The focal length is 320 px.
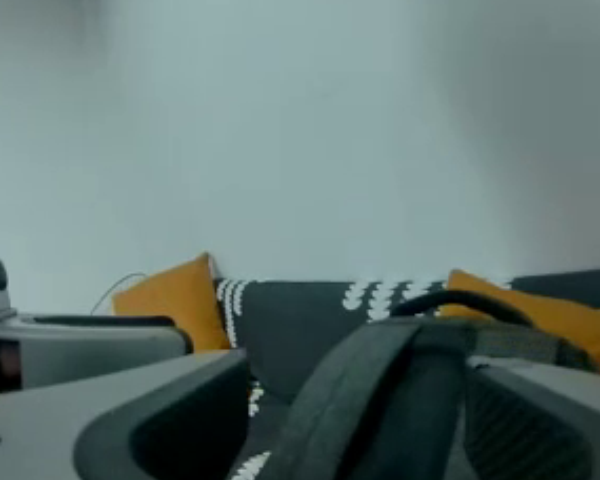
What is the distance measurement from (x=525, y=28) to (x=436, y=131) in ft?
0.619

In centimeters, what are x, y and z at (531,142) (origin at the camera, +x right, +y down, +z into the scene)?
(29.5, -12.2, 32.9)

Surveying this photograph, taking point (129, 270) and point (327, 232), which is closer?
point (327, 232)

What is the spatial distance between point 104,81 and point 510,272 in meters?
2.051

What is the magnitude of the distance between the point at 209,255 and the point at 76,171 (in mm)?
1153

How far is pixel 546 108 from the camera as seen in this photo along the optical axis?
0.986ft

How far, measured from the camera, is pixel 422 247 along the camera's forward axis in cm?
51.0

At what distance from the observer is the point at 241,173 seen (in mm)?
822

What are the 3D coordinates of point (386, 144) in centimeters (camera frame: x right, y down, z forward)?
(14.0, -15.7, 49.2)

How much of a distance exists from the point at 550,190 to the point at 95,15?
7.587ft

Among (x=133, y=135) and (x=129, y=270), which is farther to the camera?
(x=129, y=270)

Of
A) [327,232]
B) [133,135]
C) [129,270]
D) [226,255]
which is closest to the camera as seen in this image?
[327,232]

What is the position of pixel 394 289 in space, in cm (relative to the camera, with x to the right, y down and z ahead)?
(16.6, 9.0, 54.8)

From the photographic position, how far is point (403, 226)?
20.65 inches

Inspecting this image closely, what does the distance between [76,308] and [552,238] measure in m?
2.020

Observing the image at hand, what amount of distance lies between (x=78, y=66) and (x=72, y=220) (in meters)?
0.928

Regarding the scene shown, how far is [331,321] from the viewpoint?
2.133ft

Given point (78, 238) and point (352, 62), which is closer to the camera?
point (352, 62)

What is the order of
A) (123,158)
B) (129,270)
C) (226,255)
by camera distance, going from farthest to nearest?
(129,270)
(123,158)
(226,255)

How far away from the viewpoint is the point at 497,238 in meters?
0.409

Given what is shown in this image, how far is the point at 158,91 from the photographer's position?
1.046 meters

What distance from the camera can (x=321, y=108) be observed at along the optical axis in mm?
568

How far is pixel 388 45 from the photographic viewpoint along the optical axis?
16.76 inches
